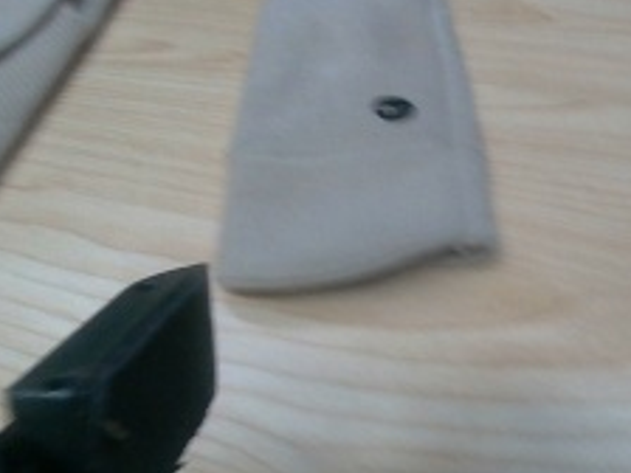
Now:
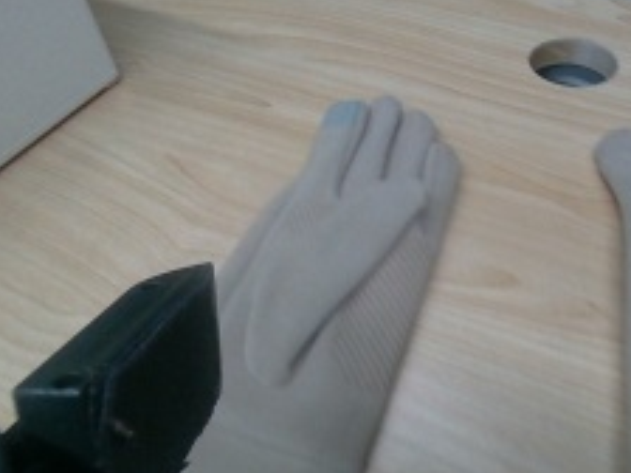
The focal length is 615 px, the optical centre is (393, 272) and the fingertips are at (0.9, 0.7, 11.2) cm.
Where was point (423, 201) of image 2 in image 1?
out of view
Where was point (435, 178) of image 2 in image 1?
out of view
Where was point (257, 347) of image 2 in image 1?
out of view
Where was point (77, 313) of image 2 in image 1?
out of view
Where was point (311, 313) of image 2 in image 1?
out of view
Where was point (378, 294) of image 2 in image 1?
[24, 56]
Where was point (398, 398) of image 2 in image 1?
[38, 134]
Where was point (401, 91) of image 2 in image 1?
out of view
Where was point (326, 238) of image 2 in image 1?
out of view
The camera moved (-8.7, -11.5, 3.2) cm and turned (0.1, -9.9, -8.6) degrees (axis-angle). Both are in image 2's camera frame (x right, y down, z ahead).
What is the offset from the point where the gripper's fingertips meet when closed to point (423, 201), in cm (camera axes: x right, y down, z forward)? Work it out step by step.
Same point in image 1: out of view, so can't triangulate
Depth ≈ 27.2 cm
Right of the camera = (x − centre x) × depth / focal length = (423 − 393) × 27.2 / 615 = 1.3 cm
Down from the camera = (y − centre y) × depth / focal length = (201 − 272) × 27.2 / 615 = -3.1 cm
Offset = (right, down, depth) − fingertips = (1.3, -3.1, 27.2) − (0.9, 0.7, 11.2) = (0.4, -3.8, 16.0) cm
If I closed now, would that point be between the fingertips? no
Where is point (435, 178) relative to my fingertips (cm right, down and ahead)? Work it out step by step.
Same point in image 1: out of view, so can't triangulate
Depth ≈ 28.5 cm
Right of the camera = (x − centre x) × depth / focal length = (435 − 393) × 28.5 / 615 = 1.9 cm
Down from the camera = (y − centre y) × depth / focal length = (178 − 272) × 28.5 / 615 = -4.4 cm
Offset = (right, down, depth) − fingertips = (1.9, -4.4, 28.5) − (0.9, 0.7, 11.2) = (1.0, -5.1, 17.3) cm
If I closed now, would that point be between the fingertips? no
